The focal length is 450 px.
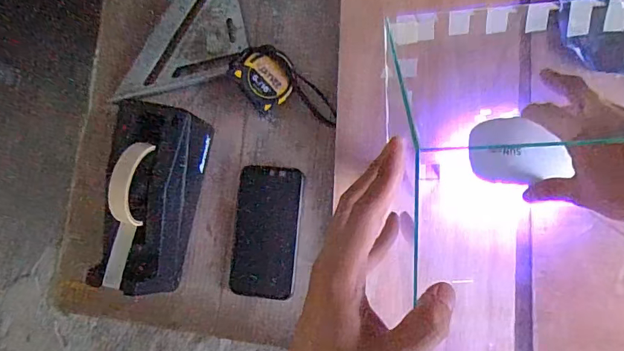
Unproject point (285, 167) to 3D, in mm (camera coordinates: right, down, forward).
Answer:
(-32, -10, 532)

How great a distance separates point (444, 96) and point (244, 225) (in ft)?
0.900

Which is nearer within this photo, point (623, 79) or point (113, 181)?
point (113, 181)

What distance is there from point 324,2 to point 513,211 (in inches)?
12.65

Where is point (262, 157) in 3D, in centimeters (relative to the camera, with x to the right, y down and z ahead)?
(-6.0, -2.2, 54.6)

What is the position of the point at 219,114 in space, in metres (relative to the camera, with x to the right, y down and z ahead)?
(-0.112, -0.074, 0.543)

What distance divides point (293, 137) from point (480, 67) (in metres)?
0.222

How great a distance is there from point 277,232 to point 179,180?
13.1 cm

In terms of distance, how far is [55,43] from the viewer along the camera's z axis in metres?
0.475

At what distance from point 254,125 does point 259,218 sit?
11.2 centimetres

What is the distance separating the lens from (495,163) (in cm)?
41.8

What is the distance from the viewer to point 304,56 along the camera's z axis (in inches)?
20.97

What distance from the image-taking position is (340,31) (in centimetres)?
52.8

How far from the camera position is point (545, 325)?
488 mm

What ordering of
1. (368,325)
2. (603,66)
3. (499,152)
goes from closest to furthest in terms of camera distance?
1. (368,325)
2. (499,152)
3. (603,66)

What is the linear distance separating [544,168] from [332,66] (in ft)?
0.828

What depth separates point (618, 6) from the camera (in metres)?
0.398

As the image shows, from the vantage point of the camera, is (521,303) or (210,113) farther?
(210,113)

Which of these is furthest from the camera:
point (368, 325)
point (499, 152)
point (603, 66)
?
point (603, 66)

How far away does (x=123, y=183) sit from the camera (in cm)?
42.9

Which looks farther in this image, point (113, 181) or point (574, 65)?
point (574, 65)

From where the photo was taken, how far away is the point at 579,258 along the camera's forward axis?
0.486 meters

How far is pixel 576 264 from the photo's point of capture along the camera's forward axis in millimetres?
487
